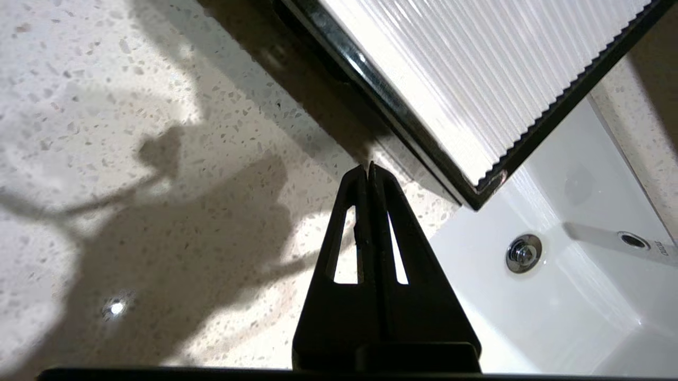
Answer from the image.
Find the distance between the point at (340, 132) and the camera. 21.5 cm
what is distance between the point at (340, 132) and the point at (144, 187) 11.7 cm
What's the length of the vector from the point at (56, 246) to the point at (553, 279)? 58.6 cm
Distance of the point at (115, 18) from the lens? 16.8 cm
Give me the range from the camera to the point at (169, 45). 17.7 cm
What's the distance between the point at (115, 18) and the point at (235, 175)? 9.6 cm
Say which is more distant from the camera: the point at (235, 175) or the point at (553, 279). The point at (553, 279)
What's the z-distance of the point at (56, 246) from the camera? 18.6 cm
